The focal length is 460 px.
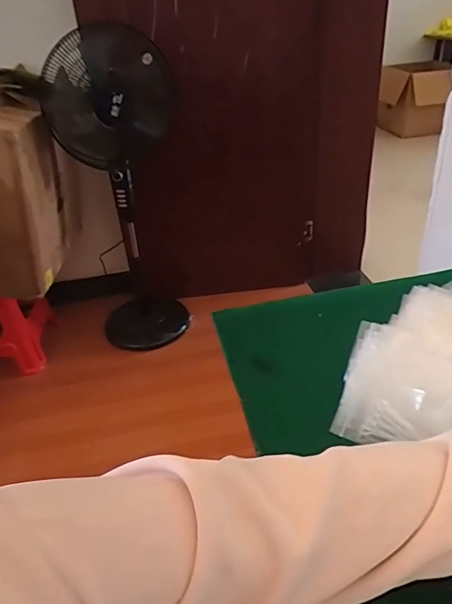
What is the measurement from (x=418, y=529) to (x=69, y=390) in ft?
5.069

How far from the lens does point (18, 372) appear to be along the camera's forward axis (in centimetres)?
167.1

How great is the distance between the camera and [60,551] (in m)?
0.237

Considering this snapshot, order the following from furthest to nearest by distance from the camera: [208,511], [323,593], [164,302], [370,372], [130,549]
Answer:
[164,302] → [370,372] → [323,593] → [208,511] → [130,549]

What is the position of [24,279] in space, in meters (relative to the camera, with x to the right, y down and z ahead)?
(-0.615, -0.068, 1.412)

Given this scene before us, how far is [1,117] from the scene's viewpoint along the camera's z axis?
1245mm

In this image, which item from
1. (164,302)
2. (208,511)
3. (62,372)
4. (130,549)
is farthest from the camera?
(164,302)

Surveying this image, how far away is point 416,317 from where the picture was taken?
0.584m

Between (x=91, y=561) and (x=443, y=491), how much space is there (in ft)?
0.822

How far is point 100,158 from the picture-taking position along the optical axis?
57.13 inches

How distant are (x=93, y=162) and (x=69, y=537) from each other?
4.490 feet

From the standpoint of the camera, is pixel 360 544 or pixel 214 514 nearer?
pixel 214 514

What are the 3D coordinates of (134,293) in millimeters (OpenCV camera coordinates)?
(-398, -38, 2003)

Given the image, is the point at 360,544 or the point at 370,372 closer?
the point at 360,544

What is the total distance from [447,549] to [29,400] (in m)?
1.626

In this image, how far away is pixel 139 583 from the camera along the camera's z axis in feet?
0.824

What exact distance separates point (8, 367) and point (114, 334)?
1.316 feet

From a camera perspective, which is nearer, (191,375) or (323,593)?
(323,593)

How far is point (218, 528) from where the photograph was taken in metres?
0.273

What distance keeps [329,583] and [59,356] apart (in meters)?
1.646

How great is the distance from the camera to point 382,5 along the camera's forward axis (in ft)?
5.057

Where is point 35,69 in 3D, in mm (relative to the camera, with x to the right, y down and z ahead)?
(-532, -650, 1293)

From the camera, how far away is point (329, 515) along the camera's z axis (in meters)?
0.308
